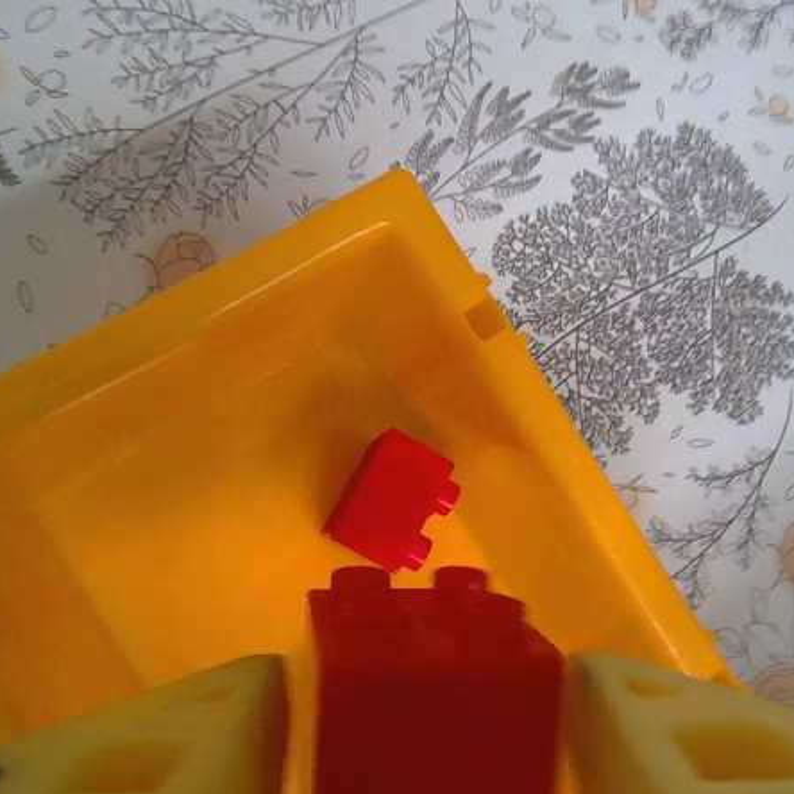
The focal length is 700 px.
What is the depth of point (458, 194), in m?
0.223
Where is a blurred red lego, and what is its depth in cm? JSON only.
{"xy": [439, 760], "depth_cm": 8.2}
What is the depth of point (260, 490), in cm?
19.6
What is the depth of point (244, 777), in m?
0.068
